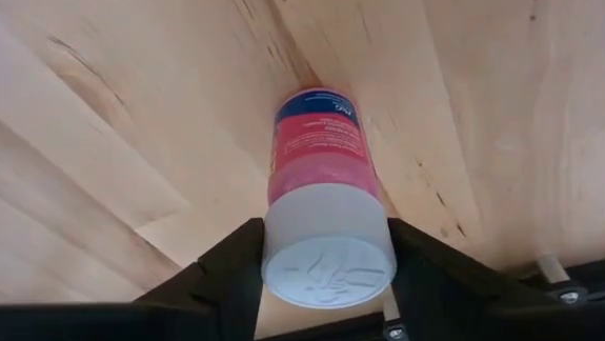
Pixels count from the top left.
Of the spot at pixel (266, 53) and the spot at pixel (165, 166), the one farther from the camera is the spot at pixel (165, 166).
Of the spot at pixel (236, 107) and the spot at pixel (358, 200), the one farther from the camera is the spot at pixel (236, 107).
Of the spot at pixel (527, 132) and the spot at pixel (230, 279), the one farther from the camera is the spot at pixel (527, 132).
The camera is separated from the spot at pixel (374, 195) by 10 centimeters.
The real-world distance between the spot at pixel (358, 200) and the spot at pixel (266, 53) is approximately 7 centimeters.
The distance of the spot at pixel (165, 166) from the spot at pixel (236, 107) is about 5 centimeters.
From the spot at pixel (374, 195) to the spot at pixel (527, 132) it is 9 centimeters.
